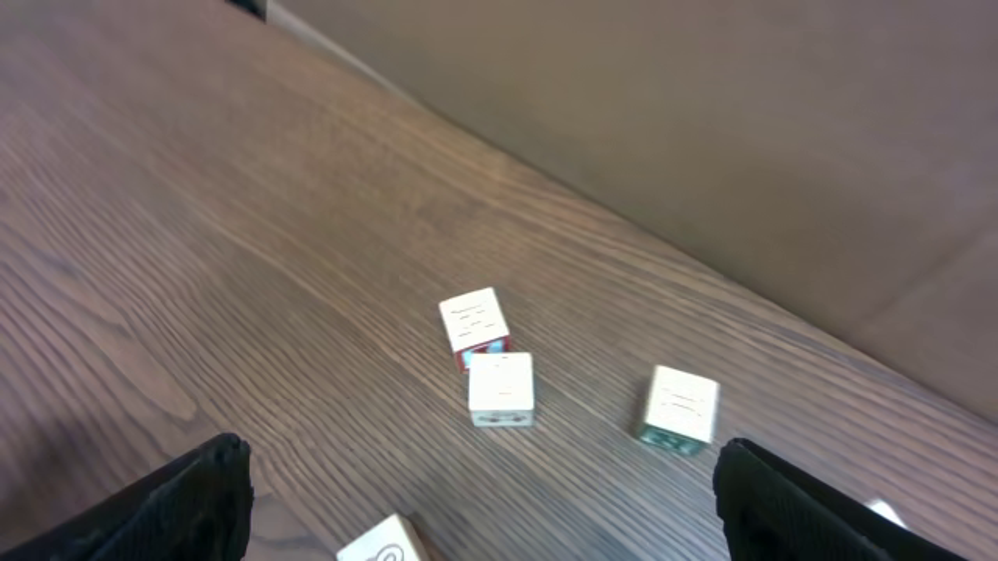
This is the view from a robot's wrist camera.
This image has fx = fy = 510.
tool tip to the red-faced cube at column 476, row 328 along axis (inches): 6
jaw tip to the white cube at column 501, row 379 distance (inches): 6
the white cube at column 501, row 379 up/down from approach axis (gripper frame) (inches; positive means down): 3
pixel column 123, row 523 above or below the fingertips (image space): below
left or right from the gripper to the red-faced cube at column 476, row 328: left
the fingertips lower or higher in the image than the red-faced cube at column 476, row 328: lower
